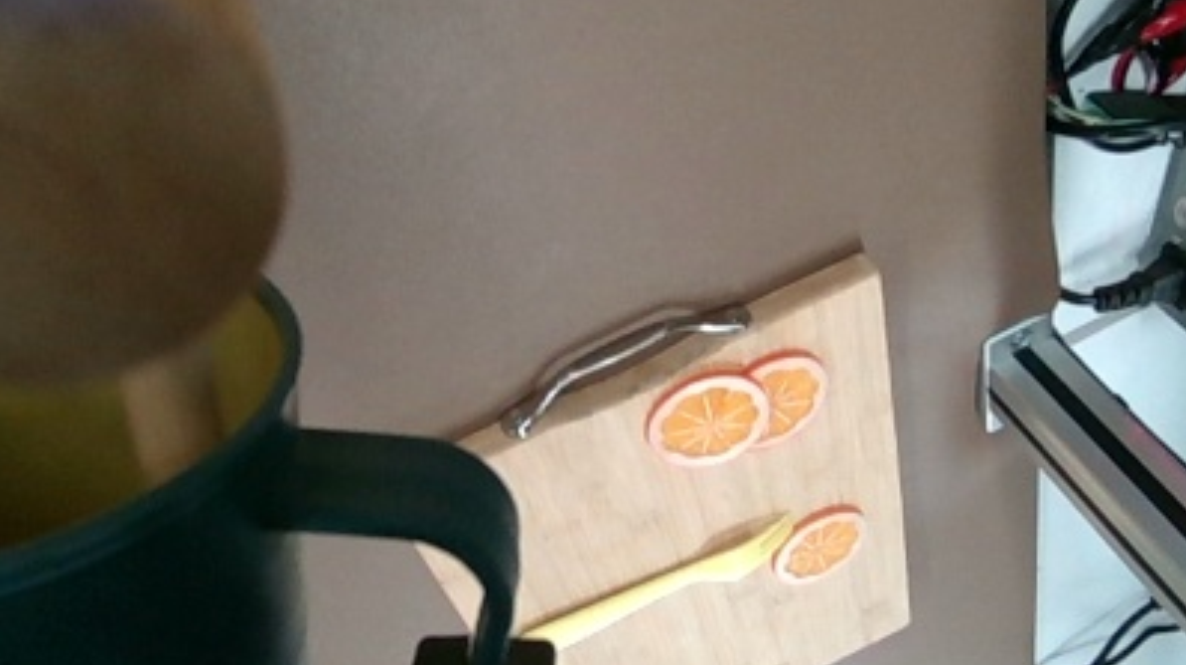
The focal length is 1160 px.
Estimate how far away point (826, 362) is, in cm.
53.5
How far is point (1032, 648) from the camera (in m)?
0.869
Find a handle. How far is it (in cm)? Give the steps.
Location: (648, 341)
Edge pixels: (502, 421), (733, 305)
Apparent span = √((733 − 502)² + (421 − 305)²) = 258 px
Physical span ≈ 11.4 cm
Depth = focal length × physical span / apparent span = 1160 × 11.4 / 258 = 51.3 cm
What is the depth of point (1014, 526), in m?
0.737
